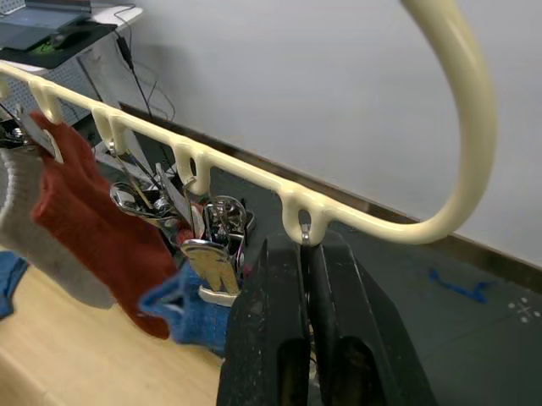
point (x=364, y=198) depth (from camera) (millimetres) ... 1115
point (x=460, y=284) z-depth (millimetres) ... 964
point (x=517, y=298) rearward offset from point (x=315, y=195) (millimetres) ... 840
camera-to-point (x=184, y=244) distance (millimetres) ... 112
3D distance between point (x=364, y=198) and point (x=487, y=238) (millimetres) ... 372
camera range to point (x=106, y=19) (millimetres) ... 955
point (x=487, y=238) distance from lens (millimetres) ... 906
